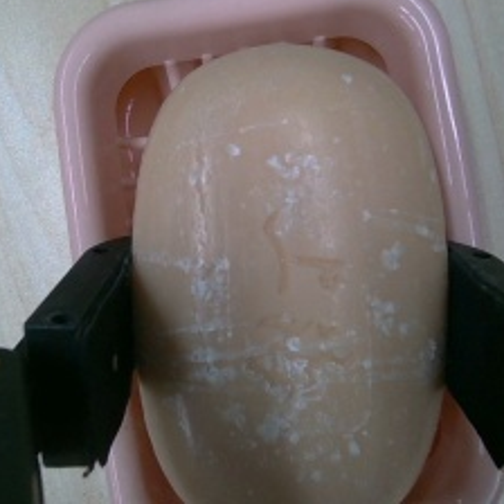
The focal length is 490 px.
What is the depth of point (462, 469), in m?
0.095
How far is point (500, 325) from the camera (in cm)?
7.1
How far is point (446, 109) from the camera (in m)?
0.102
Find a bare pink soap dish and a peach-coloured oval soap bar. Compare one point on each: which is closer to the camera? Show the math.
Bare pink soap dish: at (354, 12), depth: about 10.4 cm
Peach-coloured oval soap bar: at (291, 275), depth: about 7.2 cm
Depths: 7.2 < 10.4
Answer: peach-coloured oval soap bar
